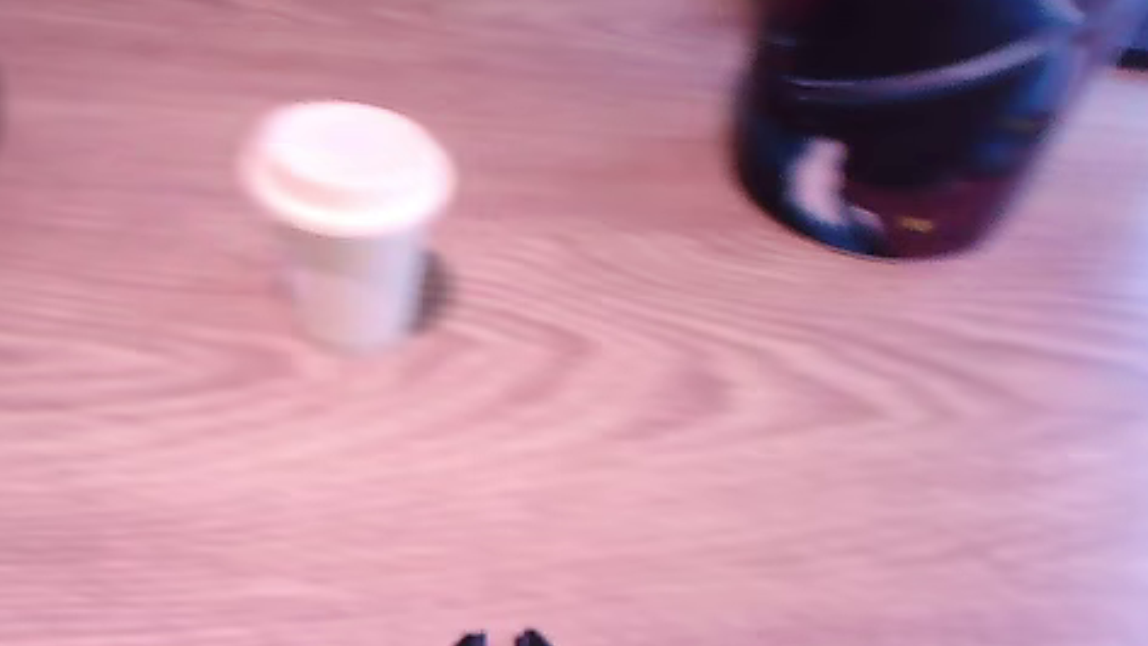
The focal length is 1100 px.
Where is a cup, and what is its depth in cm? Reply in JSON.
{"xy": [353, 183], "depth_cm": 20.1}
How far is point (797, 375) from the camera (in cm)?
23.4
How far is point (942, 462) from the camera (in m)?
0.219
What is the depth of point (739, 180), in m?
0.285
